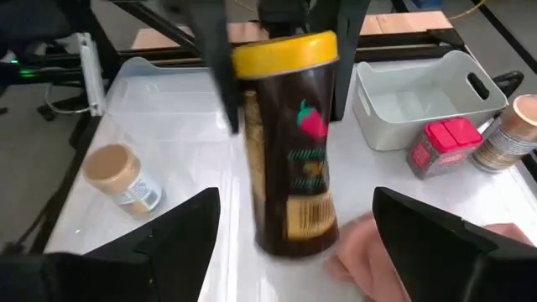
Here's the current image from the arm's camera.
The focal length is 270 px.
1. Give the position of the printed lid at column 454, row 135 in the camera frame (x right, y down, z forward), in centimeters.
(24.2, -2.2, 36.4)
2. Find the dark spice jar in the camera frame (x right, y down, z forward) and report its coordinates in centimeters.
(0.5, -3.3, 10.6)
